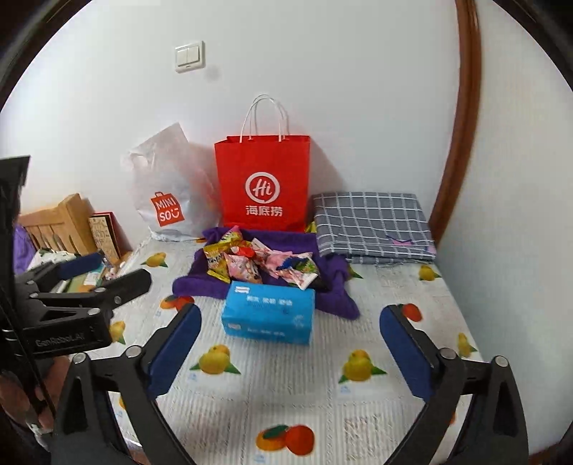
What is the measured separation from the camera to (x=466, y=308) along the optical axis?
0.507 m

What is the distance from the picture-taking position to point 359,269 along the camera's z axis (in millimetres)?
527

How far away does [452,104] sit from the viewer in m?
0.436

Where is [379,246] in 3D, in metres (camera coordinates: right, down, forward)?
(0.224, 0.009, 0.530)

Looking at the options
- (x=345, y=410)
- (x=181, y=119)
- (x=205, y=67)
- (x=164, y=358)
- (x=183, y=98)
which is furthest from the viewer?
(x=181, y=119)

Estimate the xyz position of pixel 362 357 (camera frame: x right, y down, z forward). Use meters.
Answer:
(0.126, 0.202, 0.339)

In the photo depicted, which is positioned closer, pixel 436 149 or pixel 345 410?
pixel 345 410

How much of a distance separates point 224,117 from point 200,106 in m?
0.080

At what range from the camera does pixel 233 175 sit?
51.2 centimetres

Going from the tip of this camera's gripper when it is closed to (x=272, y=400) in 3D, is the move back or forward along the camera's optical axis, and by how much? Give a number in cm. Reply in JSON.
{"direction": "forward", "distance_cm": 14.6}

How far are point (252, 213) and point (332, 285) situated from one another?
0.929 ft

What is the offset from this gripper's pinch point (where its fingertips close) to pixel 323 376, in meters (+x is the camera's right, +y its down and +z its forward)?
(0.052, 0.182, 0.184)

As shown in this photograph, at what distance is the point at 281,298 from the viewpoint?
1.239 feet

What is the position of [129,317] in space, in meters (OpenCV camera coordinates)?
(-0.356, 0.164, 0.369)

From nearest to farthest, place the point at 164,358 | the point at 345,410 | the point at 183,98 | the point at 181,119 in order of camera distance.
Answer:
the point at 164,358 → the point at 345,410 → the point at 183,98 → the point at 181,119

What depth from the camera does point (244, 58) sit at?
16.17 inches

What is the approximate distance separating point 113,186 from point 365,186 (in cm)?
92.1

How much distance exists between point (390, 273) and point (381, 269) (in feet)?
0.088

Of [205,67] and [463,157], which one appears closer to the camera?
[205,67]

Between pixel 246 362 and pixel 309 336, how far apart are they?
0.117m

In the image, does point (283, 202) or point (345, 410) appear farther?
point (283, 202)

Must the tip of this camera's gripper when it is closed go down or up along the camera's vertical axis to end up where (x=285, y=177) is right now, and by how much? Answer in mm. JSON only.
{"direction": "up", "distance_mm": 195}

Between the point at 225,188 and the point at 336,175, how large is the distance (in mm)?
322

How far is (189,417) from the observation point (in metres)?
0.234

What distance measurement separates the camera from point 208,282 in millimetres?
431

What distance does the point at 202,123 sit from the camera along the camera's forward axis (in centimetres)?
52.1

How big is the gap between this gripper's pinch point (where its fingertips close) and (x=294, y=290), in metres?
0.269
